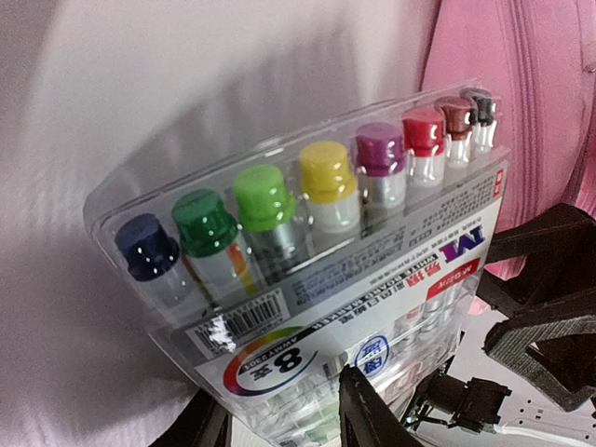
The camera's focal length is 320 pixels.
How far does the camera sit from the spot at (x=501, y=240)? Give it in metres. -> Looks like 0.118m.
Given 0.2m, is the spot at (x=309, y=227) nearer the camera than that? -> Yes
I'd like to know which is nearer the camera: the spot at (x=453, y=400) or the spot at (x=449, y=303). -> It's the spot at (x=449, y=303).
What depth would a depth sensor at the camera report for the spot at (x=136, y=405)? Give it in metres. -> Maybe 0.071m.
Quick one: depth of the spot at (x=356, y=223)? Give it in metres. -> Approximately 0.065m.
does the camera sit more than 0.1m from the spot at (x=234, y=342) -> No
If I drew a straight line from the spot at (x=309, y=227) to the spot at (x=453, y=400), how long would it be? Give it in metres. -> It's about 0.527m.
